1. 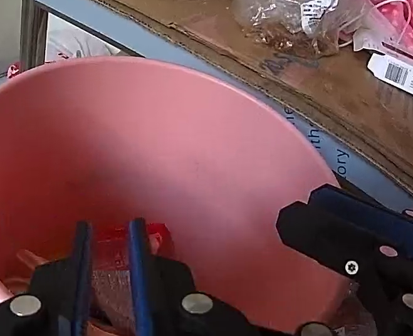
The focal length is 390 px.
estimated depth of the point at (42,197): 255 millimetres.
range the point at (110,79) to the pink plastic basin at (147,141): 63 millimetres.
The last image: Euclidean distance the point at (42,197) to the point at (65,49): 640 millimetres.
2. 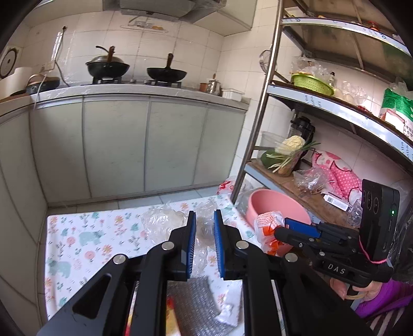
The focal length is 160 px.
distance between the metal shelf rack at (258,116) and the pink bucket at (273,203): 395 millimetres.
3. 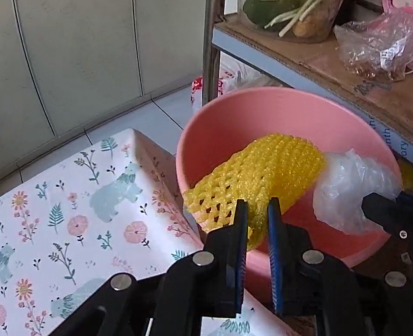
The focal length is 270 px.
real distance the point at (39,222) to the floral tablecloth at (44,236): 17 millimetres.
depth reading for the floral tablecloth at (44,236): 221 millimetres.
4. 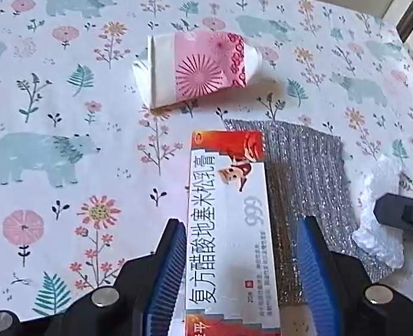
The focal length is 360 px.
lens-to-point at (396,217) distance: 189 millimetres.
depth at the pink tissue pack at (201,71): 243 millimetres.
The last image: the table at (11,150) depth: 195 millimetres.
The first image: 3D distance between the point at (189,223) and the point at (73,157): 124 millimetres.
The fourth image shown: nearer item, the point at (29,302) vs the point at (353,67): The point at (29,302).
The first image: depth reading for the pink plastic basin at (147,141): 307 millimetres.
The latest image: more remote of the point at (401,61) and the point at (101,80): The point at (401,61).
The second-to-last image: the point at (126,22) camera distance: 792 millimetres.
